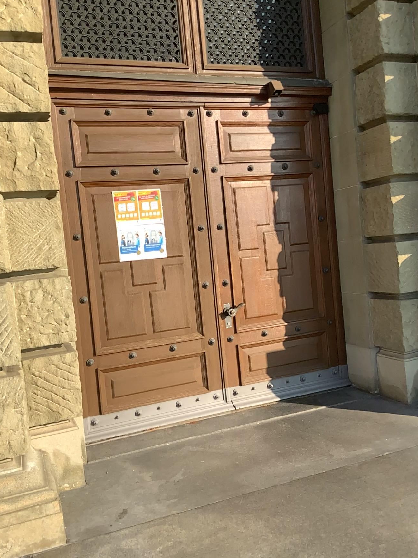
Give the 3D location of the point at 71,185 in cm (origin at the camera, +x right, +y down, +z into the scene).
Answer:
(-113, -77, 421)

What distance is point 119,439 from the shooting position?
407 cm

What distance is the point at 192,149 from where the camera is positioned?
4.55m

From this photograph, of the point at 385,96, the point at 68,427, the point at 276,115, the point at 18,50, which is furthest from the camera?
the point at 276,115

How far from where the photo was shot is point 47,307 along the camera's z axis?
11.1 feet

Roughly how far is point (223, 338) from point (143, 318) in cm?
77

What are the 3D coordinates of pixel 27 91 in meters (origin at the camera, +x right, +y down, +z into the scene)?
(-1.16, -1.19, 3.25)

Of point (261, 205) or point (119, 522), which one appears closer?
point (119, 522)

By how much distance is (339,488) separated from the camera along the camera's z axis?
3130mm

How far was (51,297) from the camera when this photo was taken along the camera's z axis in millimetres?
3401

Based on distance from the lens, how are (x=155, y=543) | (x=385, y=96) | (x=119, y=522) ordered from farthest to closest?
(x=385, y=96)
(x=119, y=522)
(x=155, y=543)

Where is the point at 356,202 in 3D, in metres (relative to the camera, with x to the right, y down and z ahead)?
(1.39, -0.72, 4.83)

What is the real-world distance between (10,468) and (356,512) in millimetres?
1917

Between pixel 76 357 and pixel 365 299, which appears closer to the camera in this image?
pixel 76 357

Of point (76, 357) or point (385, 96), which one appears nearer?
point (76, 357)

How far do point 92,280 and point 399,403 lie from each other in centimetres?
288

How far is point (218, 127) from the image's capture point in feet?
15.1

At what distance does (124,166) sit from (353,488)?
2.99m

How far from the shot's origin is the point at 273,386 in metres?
4.93

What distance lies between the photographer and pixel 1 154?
2946 millimetres

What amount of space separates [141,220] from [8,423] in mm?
2115

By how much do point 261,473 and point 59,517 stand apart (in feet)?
4.27

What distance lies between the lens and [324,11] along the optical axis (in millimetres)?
4904
